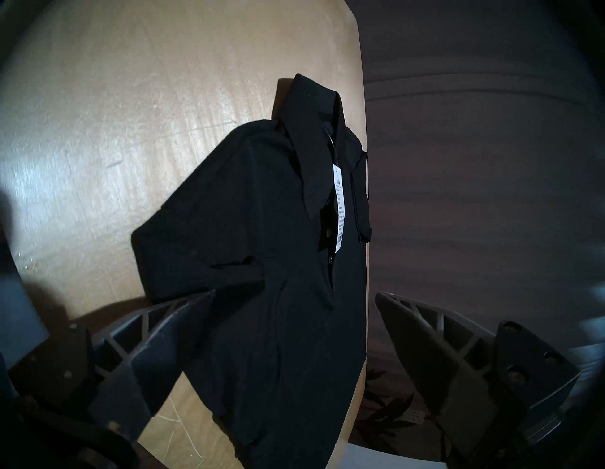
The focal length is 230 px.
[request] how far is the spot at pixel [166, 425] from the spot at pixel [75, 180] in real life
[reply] 5.4 in.
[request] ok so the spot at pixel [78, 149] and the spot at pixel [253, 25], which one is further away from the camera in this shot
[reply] The spot at pixel [253, 25].
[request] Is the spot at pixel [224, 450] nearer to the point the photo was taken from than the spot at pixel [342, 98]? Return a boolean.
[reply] True
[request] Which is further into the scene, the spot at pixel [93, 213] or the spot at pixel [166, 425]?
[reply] The spot at pixel [166, 425].
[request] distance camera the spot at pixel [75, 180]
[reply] 2.9 in.
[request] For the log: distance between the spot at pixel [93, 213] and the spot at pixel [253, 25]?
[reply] 6.9 in.
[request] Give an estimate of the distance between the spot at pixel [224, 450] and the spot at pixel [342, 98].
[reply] 18.0 in.
